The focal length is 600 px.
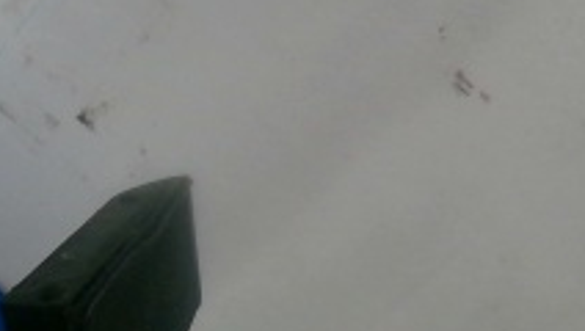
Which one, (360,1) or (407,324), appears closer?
(360,1)

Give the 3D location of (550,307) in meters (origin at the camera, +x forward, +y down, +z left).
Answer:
(0.230, 0.057, -0.104)

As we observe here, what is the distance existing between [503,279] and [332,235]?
0.070 m

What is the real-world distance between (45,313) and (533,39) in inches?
7.63

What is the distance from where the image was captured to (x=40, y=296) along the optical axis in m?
0.070

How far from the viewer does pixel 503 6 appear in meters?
0.210

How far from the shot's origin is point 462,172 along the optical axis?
0.224 metres

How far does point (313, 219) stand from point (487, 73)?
8.7 cm

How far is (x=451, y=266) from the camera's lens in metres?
0.232

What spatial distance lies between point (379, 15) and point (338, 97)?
0.111 feet

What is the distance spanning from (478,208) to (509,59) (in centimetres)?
5.8

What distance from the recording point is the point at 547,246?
0.225m

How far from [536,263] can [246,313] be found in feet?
0.389

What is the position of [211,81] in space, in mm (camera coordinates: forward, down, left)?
(231, -32, 30)

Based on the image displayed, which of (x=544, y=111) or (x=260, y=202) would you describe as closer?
(x=544, y=111)

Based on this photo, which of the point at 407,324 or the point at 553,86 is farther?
the point at 407,324

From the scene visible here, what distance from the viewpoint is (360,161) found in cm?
22.9

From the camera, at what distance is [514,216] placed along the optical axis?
0.737 feet

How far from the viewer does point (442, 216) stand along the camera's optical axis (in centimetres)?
22.9

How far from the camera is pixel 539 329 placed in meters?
0.232

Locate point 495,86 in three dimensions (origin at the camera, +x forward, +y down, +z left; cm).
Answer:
(21.6, -2.9, -7.6)
